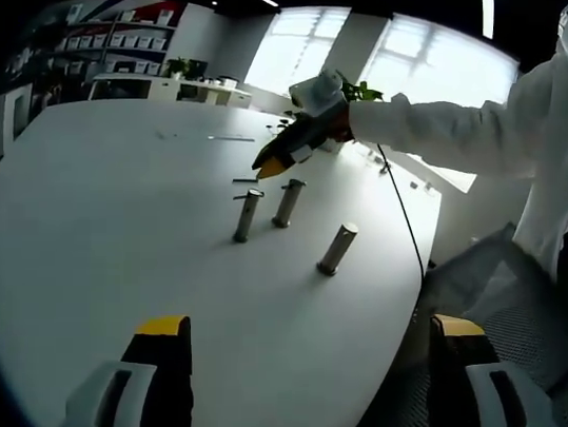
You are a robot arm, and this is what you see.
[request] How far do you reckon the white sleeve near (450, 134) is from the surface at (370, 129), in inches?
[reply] 5.0 inches
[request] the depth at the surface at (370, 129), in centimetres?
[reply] 31.2 centimetres
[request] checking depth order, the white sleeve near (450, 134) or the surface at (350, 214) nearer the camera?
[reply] The white sleeve near (450, 134)
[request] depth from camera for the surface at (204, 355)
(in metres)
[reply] 0.132 metres
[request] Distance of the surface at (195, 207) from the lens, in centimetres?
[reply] 28.0 centimetres
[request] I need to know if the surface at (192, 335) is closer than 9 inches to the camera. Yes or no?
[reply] Yes
